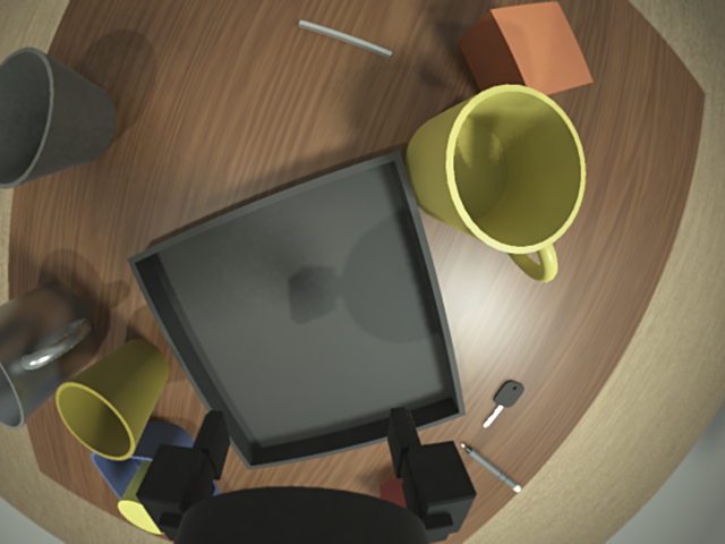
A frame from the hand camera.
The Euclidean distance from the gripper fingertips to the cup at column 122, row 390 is 12.9cm.
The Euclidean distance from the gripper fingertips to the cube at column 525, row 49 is 23.2cm.
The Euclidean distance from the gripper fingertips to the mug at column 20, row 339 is 21.0cm.
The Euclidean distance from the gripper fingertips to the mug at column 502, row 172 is 20.2cm.
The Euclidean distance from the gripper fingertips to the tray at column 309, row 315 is 9.7cm.
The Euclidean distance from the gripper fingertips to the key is 20.5cm.
